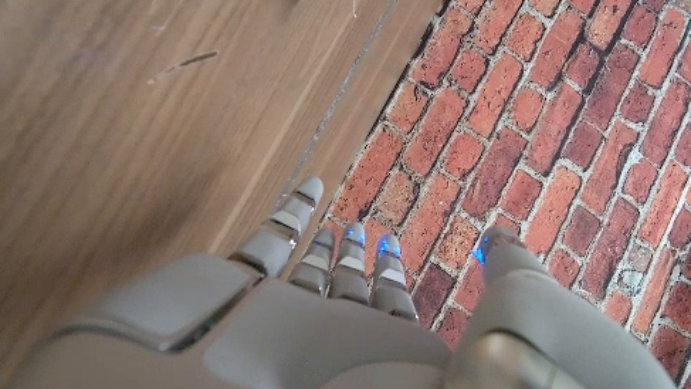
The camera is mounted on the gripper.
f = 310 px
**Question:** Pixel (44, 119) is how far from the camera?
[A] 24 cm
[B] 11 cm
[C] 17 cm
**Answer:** [B] 11 cm

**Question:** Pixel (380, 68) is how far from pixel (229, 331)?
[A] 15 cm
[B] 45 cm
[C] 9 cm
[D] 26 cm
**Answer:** [B] 45 cm

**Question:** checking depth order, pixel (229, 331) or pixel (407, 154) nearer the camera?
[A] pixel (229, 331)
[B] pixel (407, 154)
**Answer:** [A] pixel (229, 331)

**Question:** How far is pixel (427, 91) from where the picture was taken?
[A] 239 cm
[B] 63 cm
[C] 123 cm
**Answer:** [B] 63 cm

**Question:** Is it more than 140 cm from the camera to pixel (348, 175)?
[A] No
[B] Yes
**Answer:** [A] No

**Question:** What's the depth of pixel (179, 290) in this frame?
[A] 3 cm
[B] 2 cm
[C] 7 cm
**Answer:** [C] 7 cm

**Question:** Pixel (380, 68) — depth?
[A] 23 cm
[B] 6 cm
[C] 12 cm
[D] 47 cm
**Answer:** [D] 47 cm

